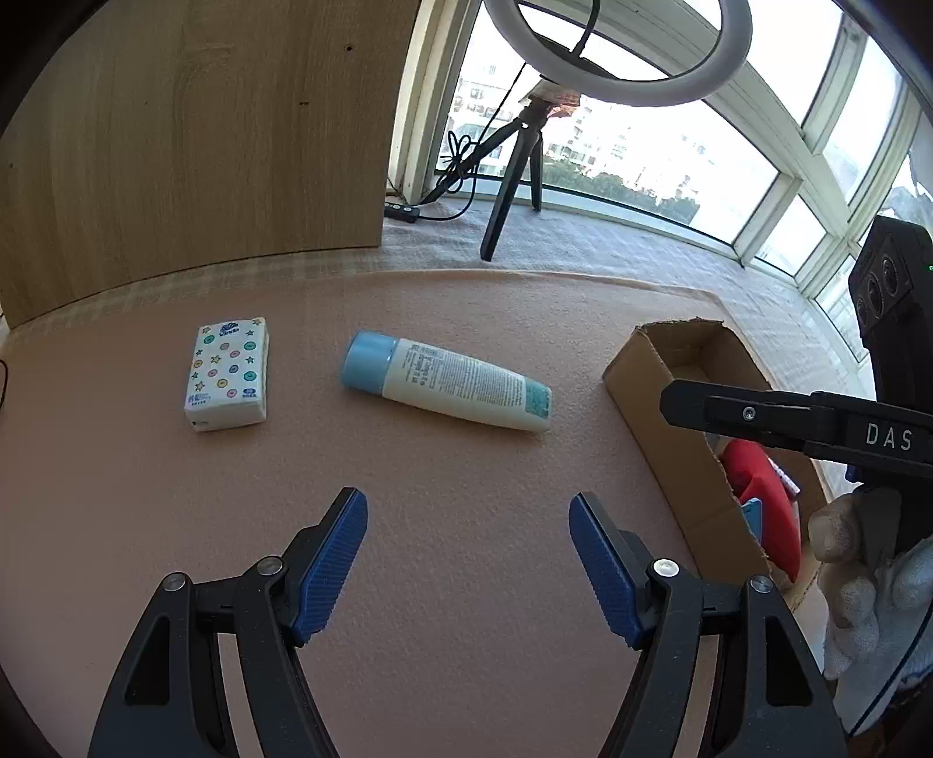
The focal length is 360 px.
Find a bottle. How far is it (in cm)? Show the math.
Pixel: (409, 372)
Edges: (346, 356), (550, 409)
Span in the image = √((550 − 346)² + (409 − 356)²) = 211 px
Actual span ≈ 14.1 cm
Depth = focal length × actual span / span in the image = 360 × 14.1 / 211 = 24.1 cm
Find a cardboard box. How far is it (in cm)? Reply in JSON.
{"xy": [701, 351], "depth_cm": 34.1}
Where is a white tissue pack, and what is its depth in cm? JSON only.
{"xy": [225, 396], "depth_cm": 17.9}
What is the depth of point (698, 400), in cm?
12.0
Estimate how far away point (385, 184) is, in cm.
29.3
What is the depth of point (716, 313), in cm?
46.5
